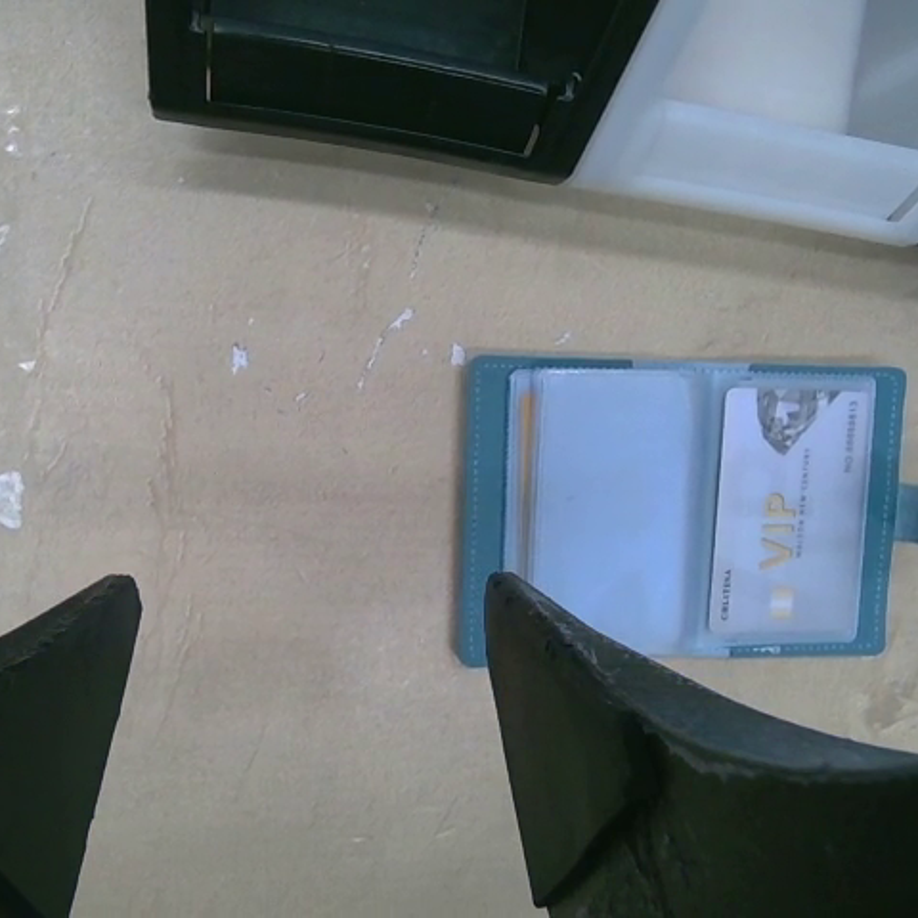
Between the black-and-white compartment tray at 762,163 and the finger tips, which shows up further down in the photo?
In the photo, the finger tips appear further down.

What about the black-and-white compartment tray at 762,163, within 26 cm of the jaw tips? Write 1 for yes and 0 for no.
1

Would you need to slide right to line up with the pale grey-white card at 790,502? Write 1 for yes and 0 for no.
1

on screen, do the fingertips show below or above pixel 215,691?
The fingertips appear above pixel 215,691 in the frame.

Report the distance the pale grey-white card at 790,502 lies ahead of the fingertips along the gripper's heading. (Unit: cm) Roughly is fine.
Still 8 cm.

